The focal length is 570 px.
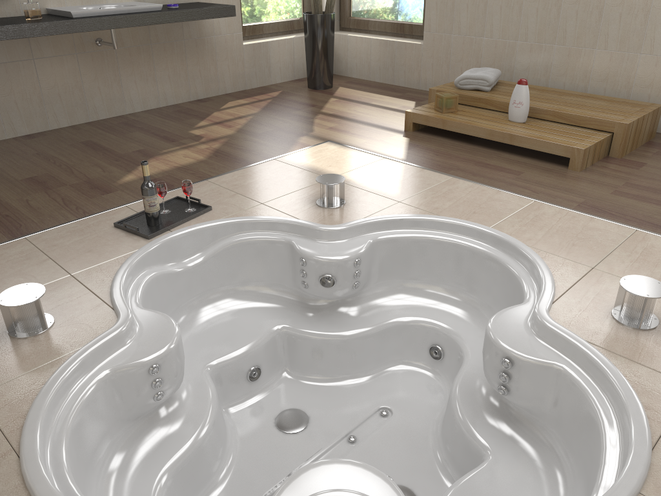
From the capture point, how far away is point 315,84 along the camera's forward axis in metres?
5.28

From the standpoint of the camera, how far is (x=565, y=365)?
1866 mm

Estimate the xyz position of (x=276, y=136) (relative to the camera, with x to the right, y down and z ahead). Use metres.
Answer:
(-0.38, -0.78, 4.00)

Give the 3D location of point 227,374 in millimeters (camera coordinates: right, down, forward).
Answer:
(-446, 547, 2480)

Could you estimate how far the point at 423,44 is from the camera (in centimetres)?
508

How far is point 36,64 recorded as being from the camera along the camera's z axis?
399cm

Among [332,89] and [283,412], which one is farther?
[332,89]

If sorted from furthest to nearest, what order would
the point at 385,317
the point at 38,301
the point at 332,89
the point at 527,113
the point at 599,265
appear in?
the point at 332,89 > the point at 527,113 > the point at 385,317 > the point at 599,265 > the point at 38,301

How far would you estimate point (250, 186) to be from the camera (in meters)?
3.17

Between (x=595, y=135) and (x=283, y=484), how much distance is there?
2952mm

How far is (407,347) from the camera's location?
9.03 ft

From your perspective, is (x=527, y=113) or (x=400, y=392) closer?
(x=400, y=392)

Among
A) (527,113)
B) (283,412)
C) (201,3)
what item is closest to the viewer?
(283,412)

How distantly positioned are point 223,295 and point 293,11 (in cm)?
387

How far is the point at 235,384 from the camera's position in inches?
99.2

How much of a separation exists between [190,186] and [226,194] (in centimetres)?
31

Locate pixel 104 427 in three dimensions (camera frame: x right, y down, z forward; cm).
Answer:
(-74, 59, 188)

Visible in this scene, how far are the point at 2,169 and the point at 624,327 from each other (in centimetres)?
342

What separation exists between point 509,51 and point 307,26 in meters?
1.75

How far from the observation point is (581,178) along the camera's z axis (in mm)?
3222

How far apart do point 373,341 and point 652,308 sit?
118 cm

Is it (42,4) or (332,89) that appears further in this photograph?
(332,89)

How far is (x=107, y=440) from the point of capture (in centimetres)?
191
